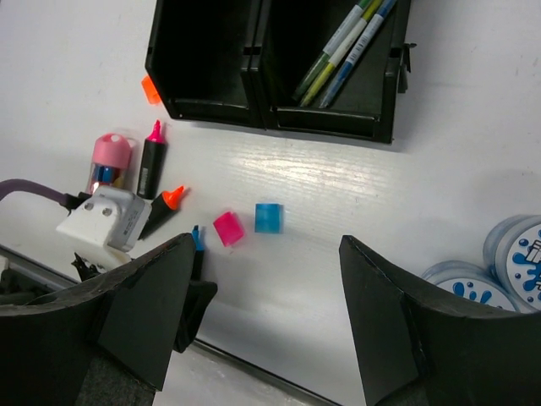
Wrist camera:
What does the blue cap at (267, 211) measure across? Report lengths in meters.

My estimate is 0.03 meters.

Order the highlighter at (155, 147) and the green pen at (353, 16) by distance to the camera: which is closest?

The green pen, I think.

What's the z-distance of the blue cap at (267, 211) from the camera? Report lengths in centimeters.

About 34 centimeters.

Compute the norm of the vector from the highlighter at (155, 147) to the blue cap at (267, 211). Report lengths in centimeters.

approx 17 centimeters

